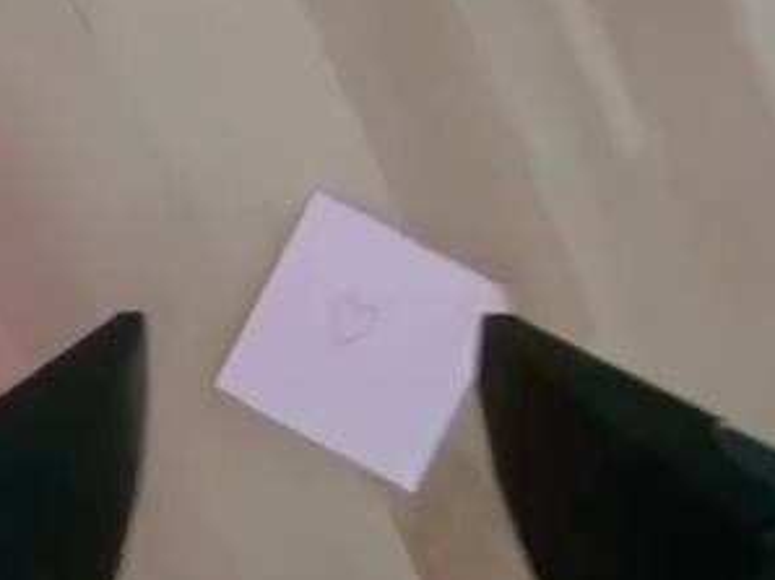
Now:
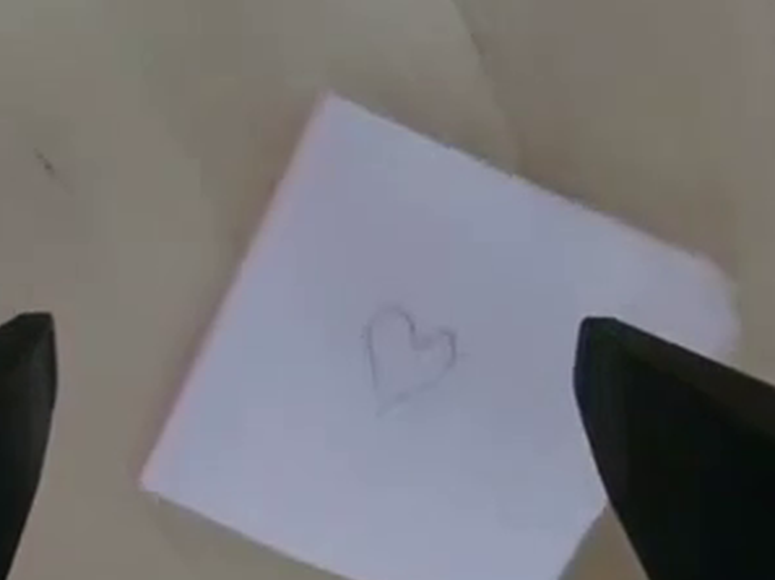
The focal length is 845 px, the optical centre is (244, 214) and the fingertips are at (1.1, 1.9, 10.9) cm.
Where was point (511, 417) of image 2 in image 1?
[406, 351]
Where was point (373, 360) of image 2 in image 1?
[335, 320]
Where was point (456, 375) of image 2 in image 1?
[378, 329]
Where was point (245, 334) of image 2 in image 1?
[275, 303]
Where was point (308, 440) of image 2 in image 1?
[302, 360]
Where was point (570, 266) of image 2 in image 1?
[431, 276]
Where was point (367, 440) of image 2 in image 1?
[333, 362]
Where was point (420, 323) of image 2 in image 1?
[359, 302]
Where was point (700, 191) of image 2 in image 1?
[495, 249]
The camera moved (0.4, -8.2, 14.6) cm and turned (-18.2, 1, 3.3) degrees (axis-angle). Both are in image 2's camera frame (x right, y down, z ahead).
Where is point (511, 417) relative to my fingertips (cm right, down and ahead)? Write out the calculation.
In image 1: (406, 351)
Lens distortion: small
Without the rotation = (406, 351) rotated by (18.2, -1, -3.3) degrees = (391, 71)
Parallax in y = 71 - 417 = -346 px
Pixels from centre = 71 - 214 = -143 px
Depth = (focal length · move down - pixels from centre · move ahead) / parallax = (845 · (-8.2) - (-143) · 14.6) / (-346) = (-6929 - (-2087.8)) / (-346) = -4841.2 / (-346) = 14.0 cm
Right of the camera = (x - centre x) · depth / focal length = (511 - 244) · 14.0 / 845 = 4.4 cm
Down from the camera = (y - centre y) · depth / focal length = (417 - 214) · 14.0 / 845 = 3.4 cm
From the fingertips = (right, down, depth) - fingertips = (4.4, 3.4, 14.0) - (1.1, 1.9, 10.9) = (3.3, 1.5, 3.1) cm
Would the fingertips close on that exact spot? no
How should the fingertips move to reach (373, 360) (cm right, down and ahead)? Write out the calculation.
In image 1: (335, 320)
Lens distortion: small
Without the rotation = (335, 320) rotated by (18.2, -1, -3.3) degrees = (319, 44)
Parallax in y = 44 - 360 = -316 px
Pixels from centre = 44 - 214 = -170 px
Depth = (focal length · move down - pixels from centre · move ahead) / parallax = (845 · (-8.2) - (-170) · 14.6) / (-316) = (-6929 - (-2482)) / (-316) = -4447 / (-316) = 14.1 cm
Right of the camera = (x - centre x) · depth / focal length = (373 - 244) · 14.1 / 845 = 2.2 cm
Down from the camera = (y - centre y) · depth / focal length = (360 - 214) · 14.1 / 845 = 2.4 cm
From the fingertips = (right, down, depth) - fingertips = (2.2, 2.4, 14.1) - (1.1, 1.9, 10.9) = (1.1, 0.5, 3.2) cm
Would the fingertips close on that exact spot? no
